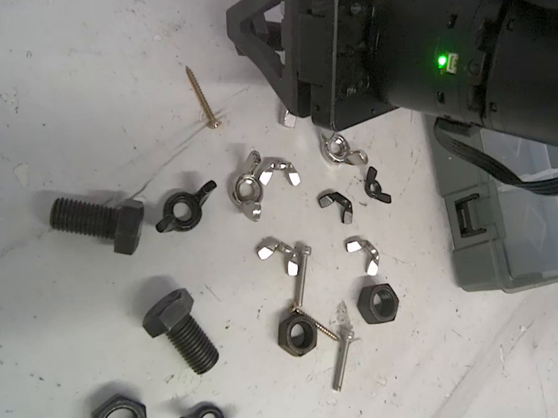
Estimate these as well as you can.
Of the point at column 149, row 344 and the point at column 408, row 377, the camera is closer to the point at column 149, row 344.
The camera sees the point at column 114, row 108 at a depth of 26.7 centimeters.
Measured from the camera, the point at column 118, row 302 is 24.6 centimeters away.
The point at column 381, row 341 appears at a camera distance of 30.2 centimeters.
